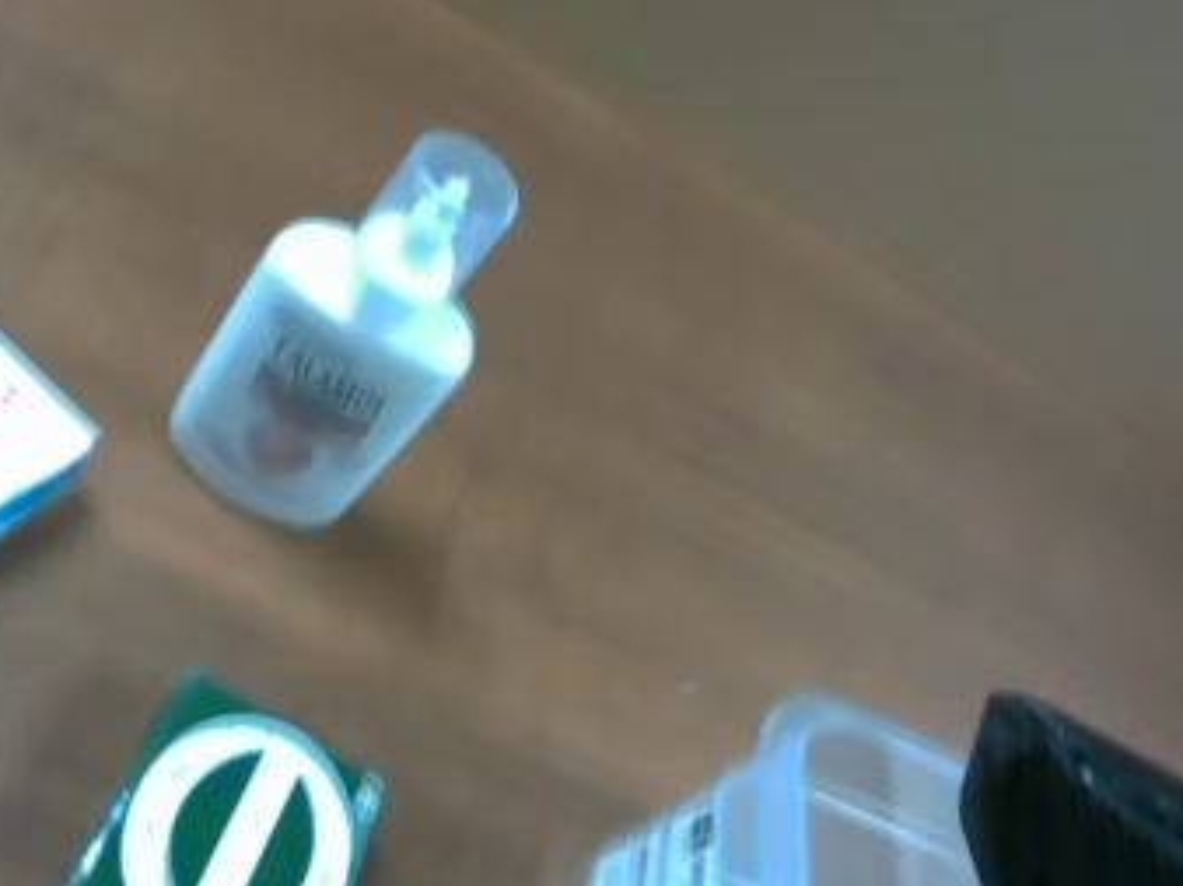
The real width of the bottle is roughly 6 centimetres.
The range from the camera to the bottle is 30 centimetres.
